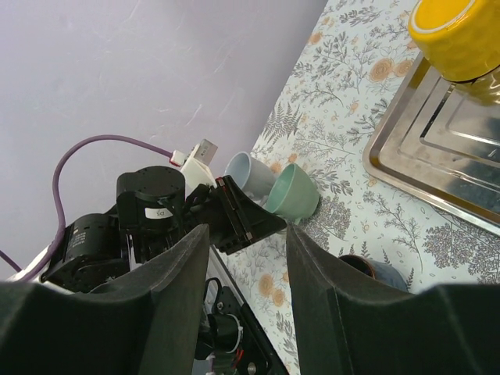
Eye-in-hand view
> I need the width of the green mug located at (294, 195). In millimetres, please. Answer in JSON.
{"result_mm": 78}
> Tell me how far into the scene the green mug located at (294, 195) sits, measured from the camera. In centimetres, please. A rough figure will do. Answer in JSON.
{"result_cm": 46}
